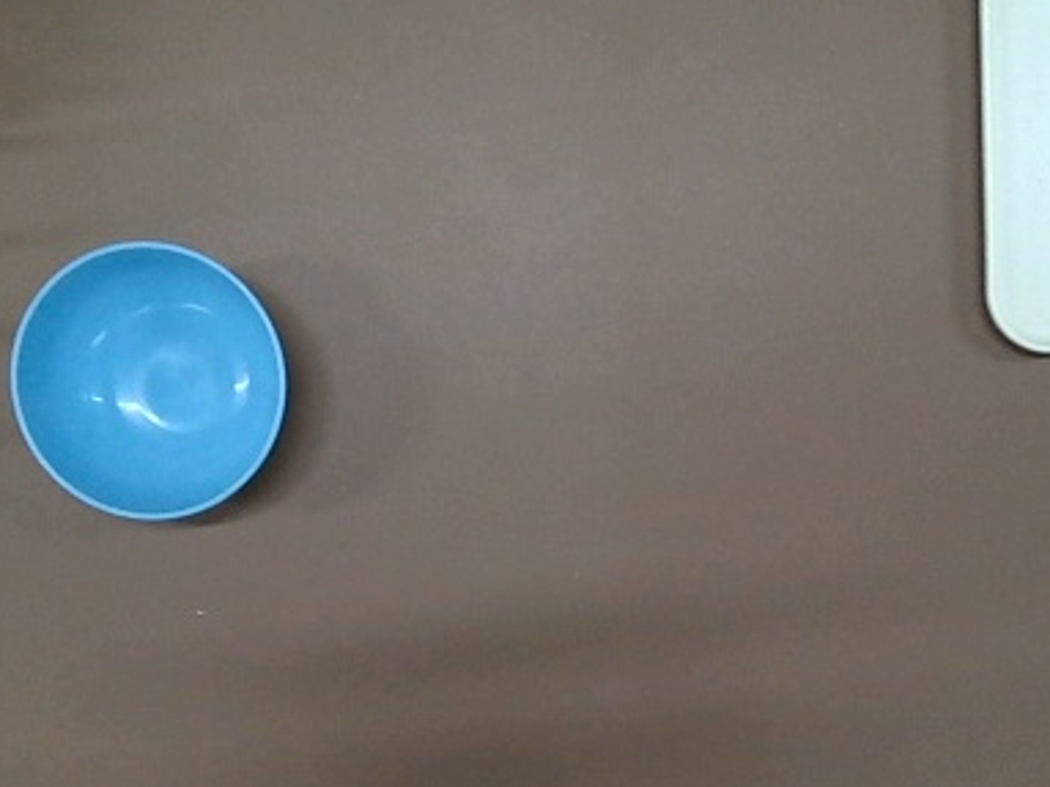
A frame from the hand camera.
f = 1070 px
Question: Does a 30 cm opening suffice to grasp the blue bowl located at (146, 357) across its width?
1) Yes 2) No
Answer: 1) Yes

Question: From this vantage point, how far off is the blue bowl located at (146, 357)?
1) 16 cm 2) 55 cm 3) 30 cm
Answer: 2) 55 cm

